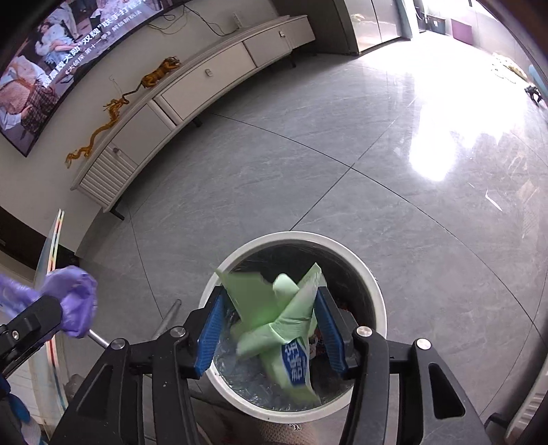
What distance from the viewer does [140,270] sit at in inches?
30.47

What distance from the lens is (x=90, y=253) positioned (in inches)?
43.83

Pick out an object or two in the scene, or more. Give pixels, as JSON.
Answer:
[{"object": "green wrapper", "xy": [274, 318]}]

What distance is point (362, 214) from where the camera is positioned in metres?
0.529

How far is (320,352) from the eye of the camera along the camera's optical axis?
13.18 inches

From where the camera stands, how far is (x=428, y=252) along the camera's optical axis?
41.8 cm

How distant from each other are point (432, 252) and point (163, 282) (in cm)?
85.4

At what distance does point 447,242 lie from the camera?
0.404 meters

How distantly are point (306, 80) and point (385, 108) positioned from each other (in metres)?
0.551

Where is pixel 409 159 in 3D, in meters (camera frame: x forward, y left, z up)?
(0.538, -0.448, 0.256)

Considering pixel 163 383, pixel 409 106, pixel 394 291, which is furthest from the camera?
pixel 409 106

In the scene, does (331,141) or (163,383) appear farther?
(331,141)

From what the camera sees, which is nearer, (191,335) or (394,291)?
(191,335)

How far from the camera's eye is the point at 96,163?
2.450 ft

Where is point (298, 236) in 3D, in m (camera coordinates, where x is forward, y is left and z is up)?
(0.277, -0.037, 0.003)

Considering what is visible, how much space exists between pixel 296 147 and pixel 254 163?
169 mm

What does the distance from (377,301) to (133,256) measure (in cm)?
99.7

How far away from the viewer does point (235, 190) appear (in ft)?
2.438
